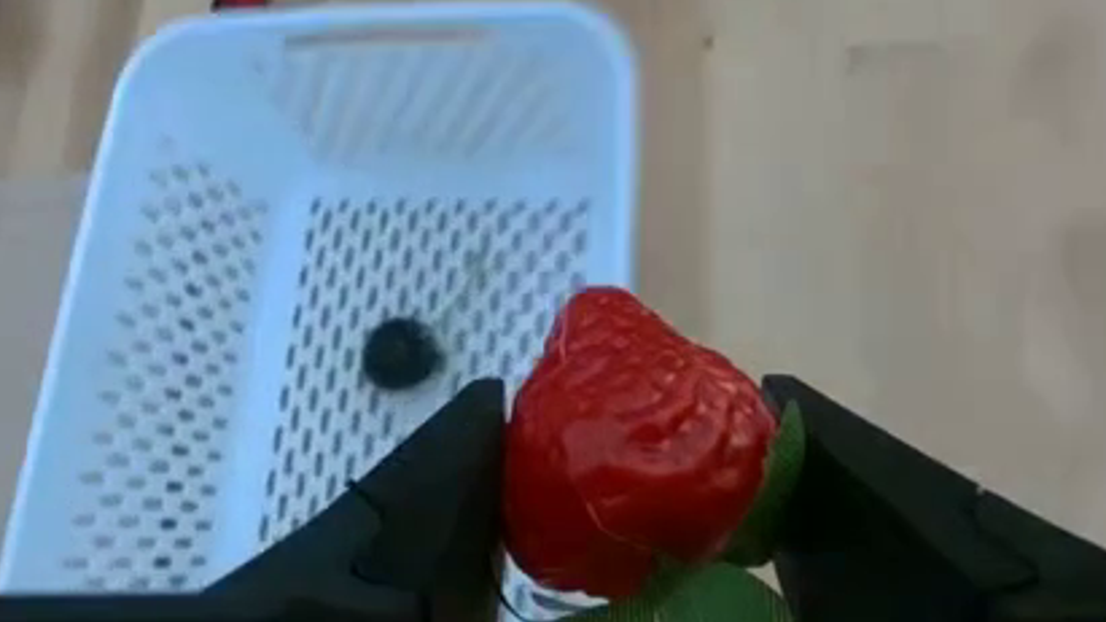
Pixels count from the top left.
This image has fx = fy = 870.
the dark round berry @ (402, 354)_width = 1.1 in
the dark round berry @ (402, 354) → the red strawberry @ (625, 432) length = 8.4 in
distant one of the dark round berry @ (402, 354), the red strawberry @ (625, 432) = the dark round berry
